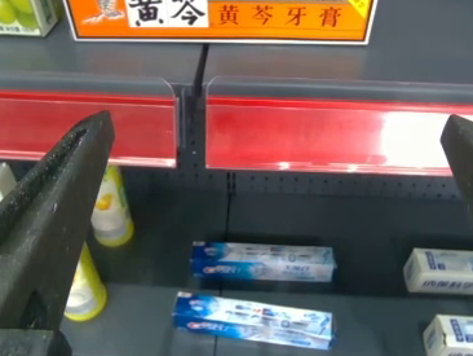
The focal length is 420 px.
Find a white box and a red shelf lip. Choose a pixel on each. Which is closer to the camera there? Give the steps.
White box: pixel (443, 271), depth ≈ 58.0 cm
Red shelf lip: pixel (323, 135), depth ≈ 24.2 cm
Comparison: 24.2 < 58.0
Answer: red shelf lip
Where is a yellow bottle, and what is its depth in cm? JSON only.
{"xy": [87, 294], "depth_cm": 53.7}
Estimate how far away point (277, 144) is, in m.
0.245
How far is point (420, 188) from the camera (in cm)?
73.4
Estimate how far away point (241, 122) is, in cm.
24.1
